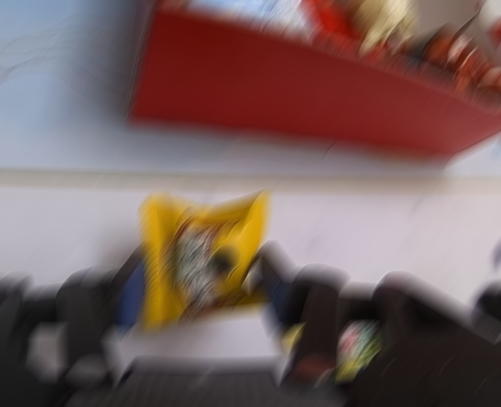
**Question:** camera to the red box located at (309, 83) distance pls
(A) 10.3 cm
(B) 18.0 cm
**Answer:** B

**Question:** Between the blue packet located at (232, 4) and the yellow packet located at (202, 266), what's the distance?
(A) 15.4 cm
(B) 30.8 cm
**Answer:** A

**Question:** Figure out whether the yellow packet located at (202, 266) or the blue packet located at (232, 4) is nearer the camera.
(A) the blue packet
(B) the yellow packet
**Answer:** B

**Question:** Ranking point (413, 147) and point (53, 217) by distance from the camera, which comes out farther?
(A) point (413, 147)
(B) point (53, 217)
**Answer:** A

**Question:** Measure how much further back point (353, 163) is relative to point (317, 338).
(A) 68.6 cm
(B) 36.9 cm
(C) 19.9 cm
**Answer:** C

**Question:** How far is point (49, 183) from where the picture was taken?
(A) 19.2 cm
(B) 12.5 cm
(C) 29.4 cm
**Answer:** A

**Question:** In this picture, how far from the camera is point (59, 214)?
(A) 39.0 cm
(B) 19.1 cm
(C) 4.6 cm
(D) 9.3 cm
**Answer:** B

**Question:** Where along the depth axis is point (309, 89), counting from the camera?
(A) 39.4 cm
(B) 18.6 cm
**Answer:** B

